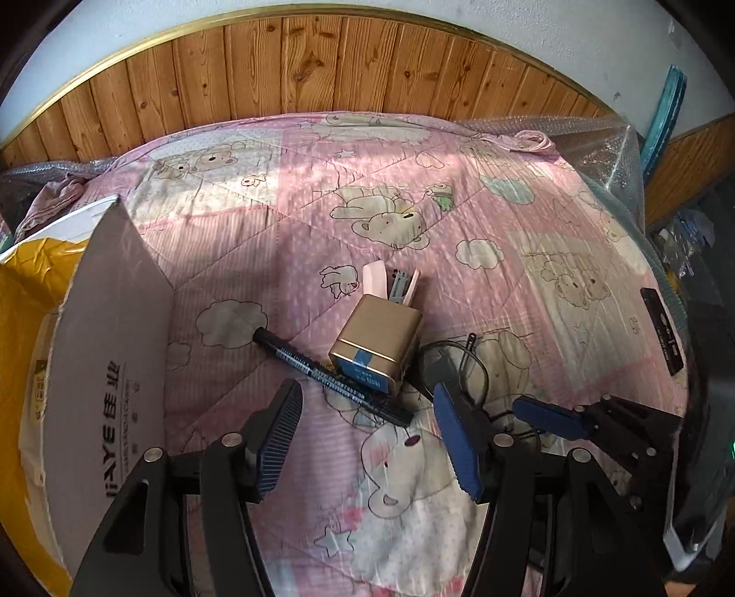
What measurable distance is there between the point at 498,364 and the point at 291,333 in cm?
18.0

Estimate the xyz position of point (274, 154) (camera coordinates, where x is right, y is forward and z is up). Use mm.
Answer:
(-137, 352, 231)

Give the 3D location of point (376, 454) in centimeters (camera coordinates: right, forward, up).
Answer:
(0.6, 18.4, -10.2)

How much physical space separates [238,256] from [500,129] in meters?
0.577

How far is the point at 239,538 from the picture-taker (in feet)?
0.137

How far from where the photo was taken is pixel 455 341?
234mm

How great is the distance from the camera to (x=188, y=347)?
20.3 centimetres

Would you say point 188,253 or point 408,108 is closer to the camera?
point 188,253

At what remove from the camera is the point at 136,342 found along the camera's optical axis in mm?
146

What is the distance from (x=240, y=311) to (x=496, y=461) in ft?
0.717

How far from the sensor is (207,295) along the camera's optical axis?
22.8 centimetres

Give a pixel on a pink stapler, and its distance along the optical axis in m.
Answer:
[396, 285], 0.235 m

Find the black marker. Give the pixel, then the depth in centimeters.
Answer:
(330,374), 20.0 centimeters

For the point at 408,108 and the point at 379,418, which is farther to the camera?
the point at 408,108

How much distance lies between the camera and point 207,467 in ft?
0.204

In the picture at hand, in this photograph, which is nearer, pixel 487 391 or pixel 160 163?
pixel 487 391

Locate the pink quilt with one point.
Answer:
[529, 256]

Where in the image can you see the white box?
[110,368]

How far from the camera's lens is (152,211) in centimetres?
27.4

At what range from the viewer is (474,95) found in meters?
0.405

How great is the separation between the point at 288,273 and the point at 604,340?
37.9 centimetres

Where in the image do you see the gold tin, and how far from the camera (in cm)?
[377, 343], 17.6 cm
